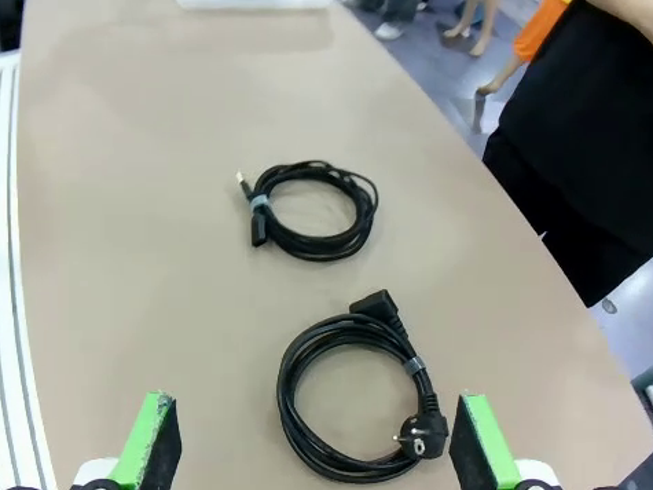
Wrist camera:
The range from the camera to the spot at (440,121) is 722 mm.
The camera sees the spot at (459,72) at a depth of 2772 mm.
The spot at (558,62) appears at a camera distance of 658 mm.
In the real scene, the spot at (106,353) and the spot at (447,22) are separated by 3433 mm, point to point.
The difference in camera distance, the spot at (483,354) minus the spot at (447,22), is -2729 mm.
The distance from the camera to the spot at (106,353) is 396 mm.
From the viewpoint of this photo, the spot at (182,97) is 629 mm away.
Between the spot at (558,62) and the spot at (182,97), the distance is 545 mm.
